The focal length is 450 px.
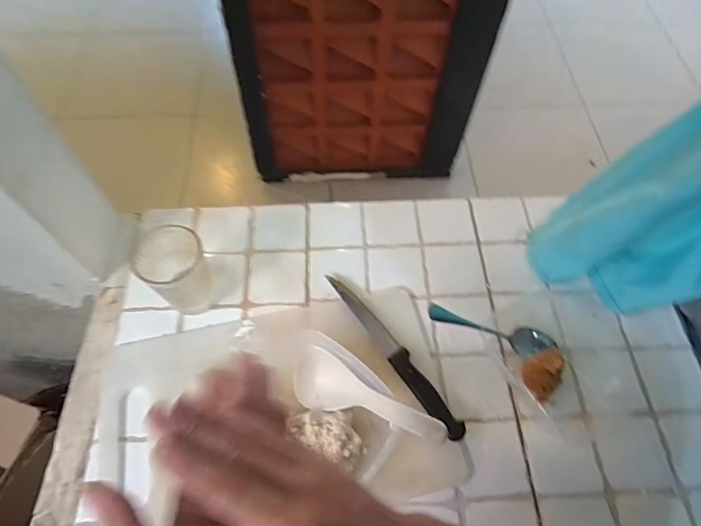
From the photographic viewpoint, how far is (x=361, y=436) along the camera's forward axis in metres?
0.516

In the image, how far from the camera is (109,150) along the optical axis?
1.760 metres

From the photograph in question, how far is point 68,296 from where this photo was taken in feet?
2.177

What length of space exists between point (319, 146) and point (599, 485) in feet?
4.735

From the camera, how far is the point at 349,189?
1869 mm

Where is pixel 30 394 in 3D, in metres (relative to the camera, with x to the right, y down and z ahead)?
(-0.756, 0.312, 1.066)

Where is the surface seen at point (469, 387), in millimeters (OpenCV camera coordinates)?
(148, 155, 562)

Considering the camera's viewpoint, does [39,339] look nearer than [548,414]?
No

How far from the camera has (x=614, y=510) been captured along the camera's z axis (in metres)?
0.499

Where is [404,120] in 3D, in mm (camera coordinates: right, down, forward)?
(192, -511, 1621)

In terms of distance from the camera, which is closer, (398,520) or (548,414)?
(398,520)

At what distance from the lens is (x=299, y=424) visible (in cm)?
50.6

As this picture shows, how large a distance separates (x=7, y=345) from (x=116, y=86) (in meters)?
1.340

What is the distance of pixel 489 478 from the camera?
0.514 metres

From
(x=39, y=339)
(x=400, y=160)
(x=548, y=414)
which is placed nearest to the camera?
(x=548, y=414)

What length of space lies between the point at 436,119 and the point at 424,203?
3.329 feet

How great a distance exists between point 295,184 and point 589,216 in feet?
4.672

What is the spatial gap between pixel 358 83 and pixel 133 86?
1010 mm

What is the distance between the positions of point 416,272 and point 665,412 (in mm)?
347

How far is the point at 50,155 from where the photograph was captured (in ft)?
1.680

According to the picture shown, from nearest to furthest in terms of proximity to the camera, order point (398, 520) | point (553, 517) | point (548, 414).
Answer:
point (398, 520) → point (553, 517) → point (548, 414)

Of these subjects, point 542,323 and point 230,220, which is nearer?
point 542,323

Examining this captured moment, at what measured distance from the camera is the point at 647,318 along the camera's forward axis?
606mm
